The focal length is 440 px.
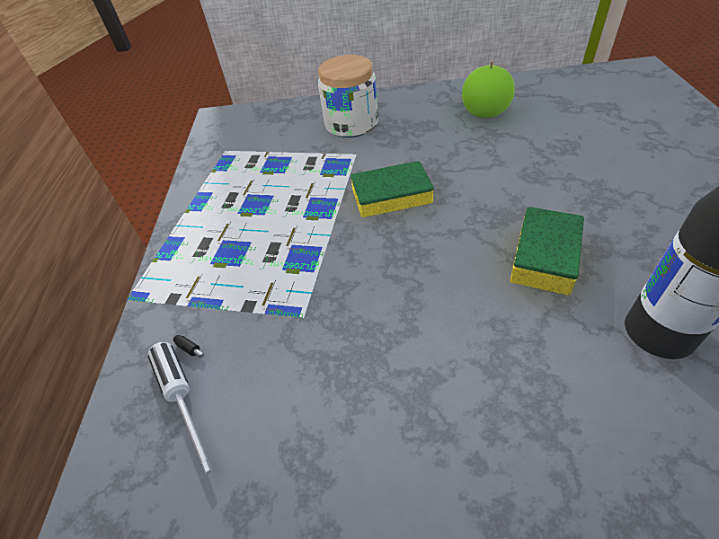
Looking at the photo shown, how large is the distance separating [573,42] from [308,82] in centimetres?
61.2

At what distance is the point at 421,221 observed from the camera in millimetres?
542

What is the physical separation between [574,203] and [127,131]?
2.304 metres

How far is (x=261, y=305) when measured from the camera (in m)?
0.475

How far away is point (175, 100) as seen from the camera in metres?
2.415

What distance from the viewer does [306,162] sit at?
0.649 meters

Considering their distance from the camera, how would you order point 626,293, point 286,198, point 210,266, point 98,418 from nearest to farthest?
1. point 98,418
2. point 626,293
3. point 210,266
4. point 286,198

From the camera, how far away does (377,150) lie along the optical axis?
2.142ft

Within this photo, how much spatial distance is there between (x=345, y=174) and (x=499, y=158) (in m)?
0.215

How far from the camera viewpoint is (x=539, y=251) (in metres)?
0.450

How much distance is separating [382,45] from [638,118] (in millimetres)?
563

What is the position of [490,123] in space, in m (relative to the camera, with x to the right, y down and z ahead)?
(0.200, -0.224, 0.674)

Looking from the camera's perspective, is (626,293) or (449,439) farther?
(626,293)

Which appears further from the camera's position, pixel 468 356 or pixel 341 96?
pixel 341 96

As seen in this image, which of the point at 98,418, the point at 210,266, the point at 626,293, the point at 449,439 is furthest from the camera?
the point at 210,266

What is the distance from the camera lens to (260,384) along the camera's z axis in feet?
1.354

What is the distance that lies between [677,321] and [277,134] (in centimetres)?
58.6

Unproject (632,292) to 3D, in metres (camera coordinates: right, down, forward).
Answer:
(0.275, 0.023, 0.444)

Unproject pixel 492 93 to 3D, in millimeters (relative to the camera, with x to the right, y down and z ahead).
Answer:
(191, -253, 633)

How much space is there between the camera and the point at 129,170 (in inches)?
78.22

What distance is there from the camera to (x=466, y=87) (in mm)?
655

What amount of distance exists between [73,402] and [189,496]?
0.536 m

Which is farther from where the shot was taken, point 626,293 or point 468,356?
point 626,293
